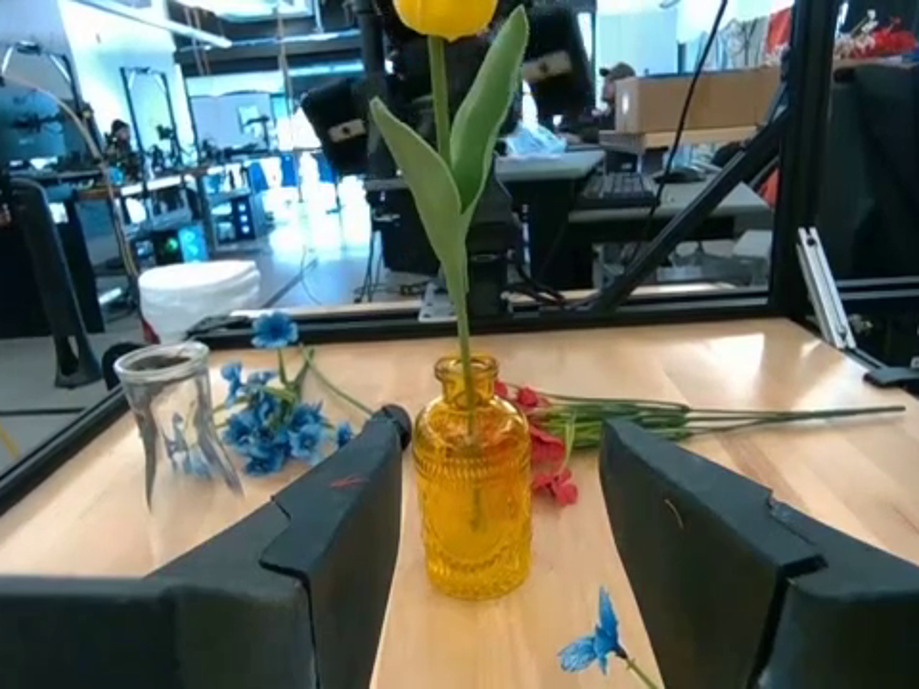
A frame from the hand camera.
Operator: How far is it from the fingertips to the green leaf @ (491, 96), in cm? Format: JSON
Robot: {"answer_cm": 16.6}
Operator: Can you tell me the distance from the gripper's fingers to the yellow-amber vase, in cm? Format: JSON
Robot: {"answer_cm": 19.9}
